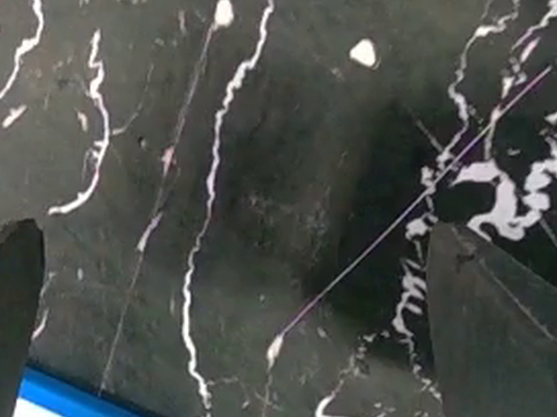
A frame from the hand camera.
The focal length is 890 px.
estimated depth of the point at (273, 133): 0.162 metres.
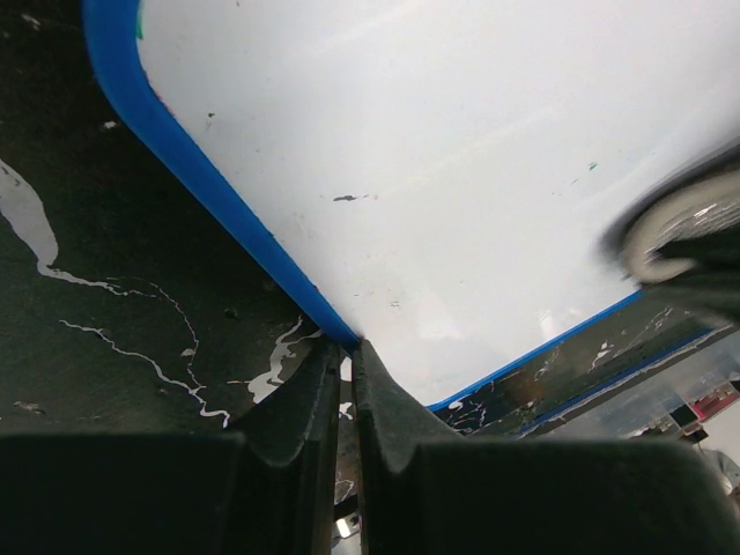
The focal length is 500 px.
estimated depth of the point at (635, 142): 0.130 metres.
